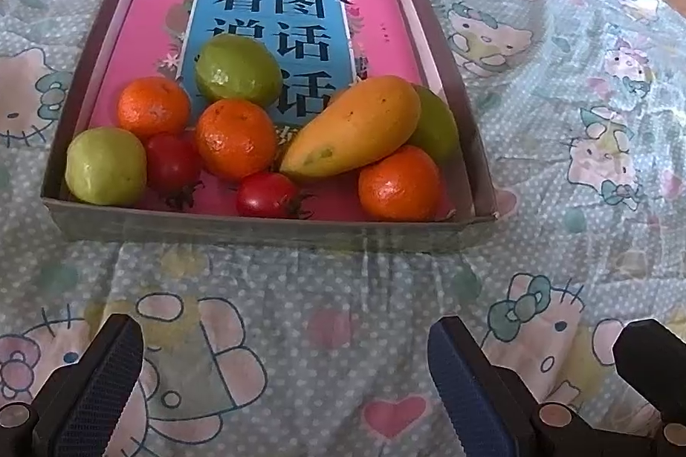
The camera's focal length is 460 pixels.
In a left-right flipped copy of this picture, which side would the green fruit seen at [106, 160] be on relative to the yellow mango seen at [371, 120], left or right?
Right.
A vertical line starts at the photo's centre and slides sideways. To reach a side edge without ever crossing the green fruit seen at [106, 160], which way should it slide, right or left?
Right.
